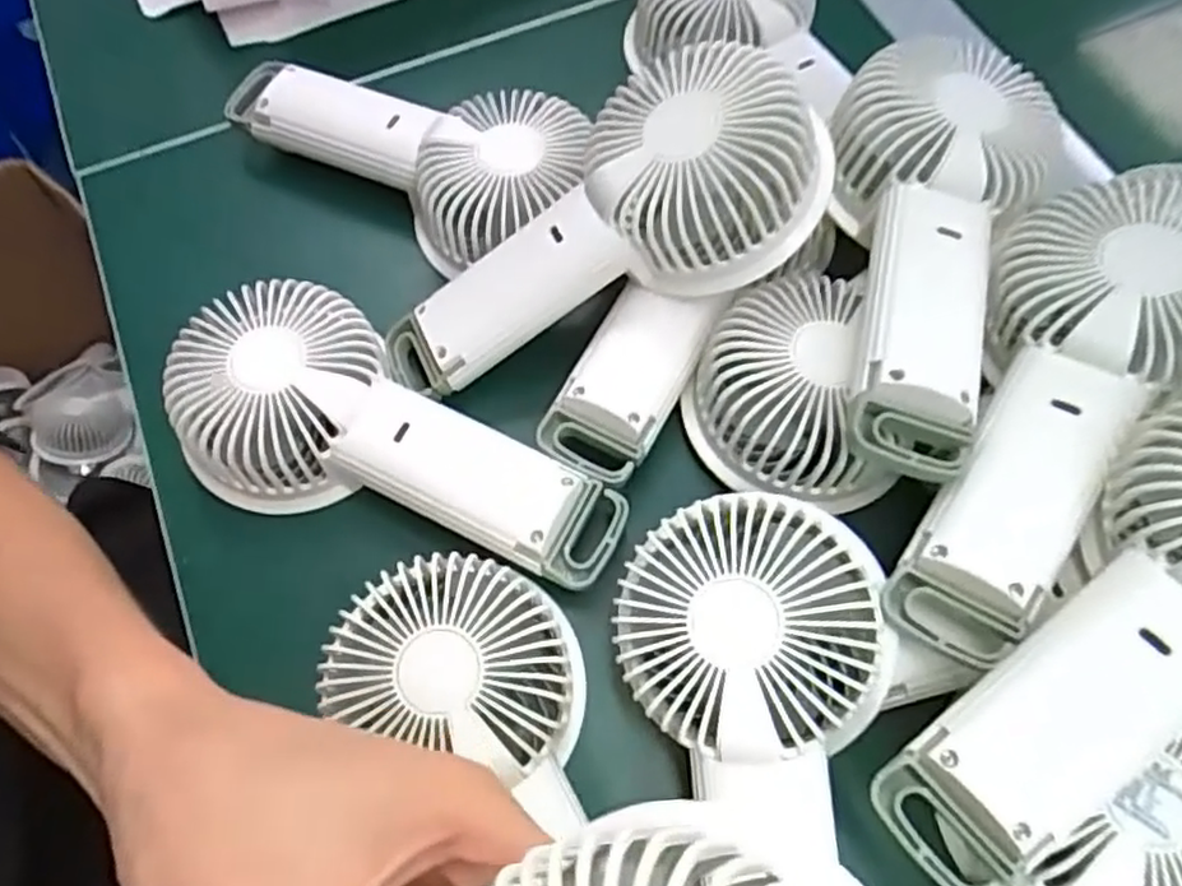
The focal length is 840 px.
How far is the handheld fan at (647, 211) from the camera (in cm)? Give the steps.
Opposite edges: (772, 55), (433, 394)
True size: about 18.4 cm
Size in the image = sqrt((772 - 433)^2 + (394 - 55)^2) = 479 px
Depth = focal length * true size / size in the image = 840 * 18.4 / 479 = 32.3 cm
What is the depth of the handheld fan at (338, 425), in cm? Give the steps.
Opposite edges: (198, 311), (588, 588)
True size: about 17.9 cm
Size in the image = sqrt((588 - 198)^2 + (588 - 311)^2) = 478 px
Depth = focal length * true size / size in the image = 840 * 17.9 / 478 = 31.5 cm
